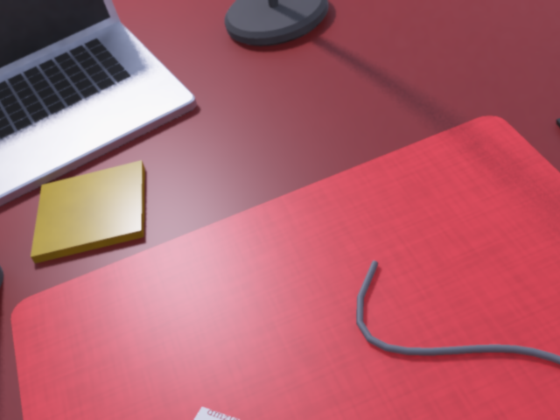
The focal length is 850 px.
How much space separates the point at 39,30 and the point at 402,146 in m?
0.464

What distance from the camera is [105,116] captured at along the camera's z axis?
2.784 ft

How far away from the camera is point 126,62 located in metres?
0.920

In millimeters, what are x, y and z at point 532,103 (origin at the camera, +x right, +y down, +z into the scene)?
(219, -92, 738)

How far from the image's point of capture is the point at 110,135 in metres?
0.822

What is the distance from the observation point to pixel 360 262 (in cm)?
64.0

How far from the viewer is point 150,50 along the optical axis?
953 millimetres

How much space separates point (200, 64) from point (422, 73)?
243mm

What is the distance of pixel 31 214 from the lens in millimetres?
776

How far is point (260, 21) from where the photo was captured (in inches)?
35.85

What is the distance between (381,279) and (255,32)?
376 millimetres

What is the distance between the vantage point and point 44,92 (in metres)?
0.909

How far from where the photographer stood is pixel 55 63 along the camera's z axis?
953 mm

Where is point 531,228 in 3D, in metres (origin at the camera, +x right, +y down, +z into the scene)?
(0.186, 0.014, 0.629)

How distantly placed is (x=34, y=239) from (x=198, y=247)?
0.152m

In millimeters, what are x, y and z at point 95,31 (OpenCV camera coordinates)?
(-215, -208, 989)
